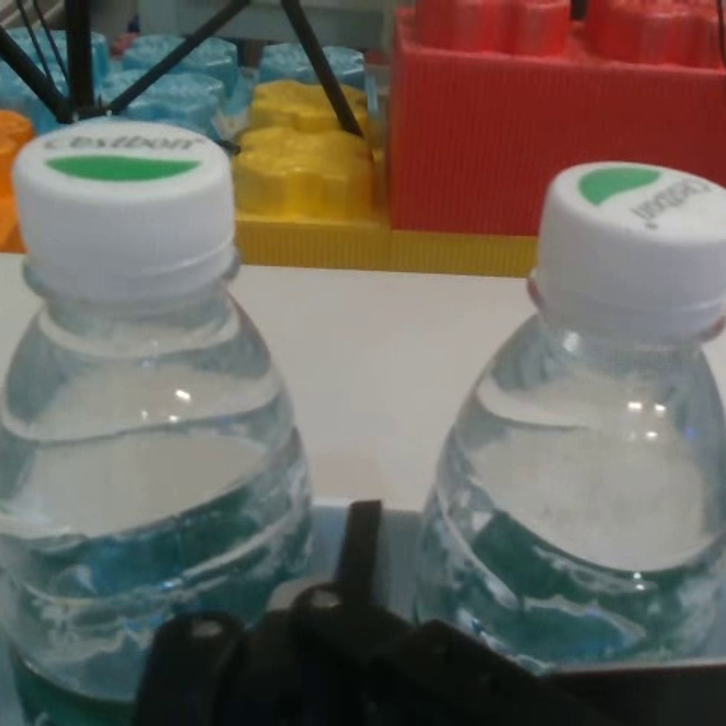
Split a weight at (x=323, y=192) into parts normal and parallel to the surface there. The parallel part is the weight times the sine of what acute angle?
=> 77 deg
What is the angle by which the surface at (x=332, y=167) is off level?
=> 8 deg
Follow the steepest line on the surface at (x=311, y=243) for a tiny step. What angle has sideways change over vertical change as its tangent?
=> 1 deg
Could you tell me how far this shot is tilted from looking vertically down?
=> 56 deg
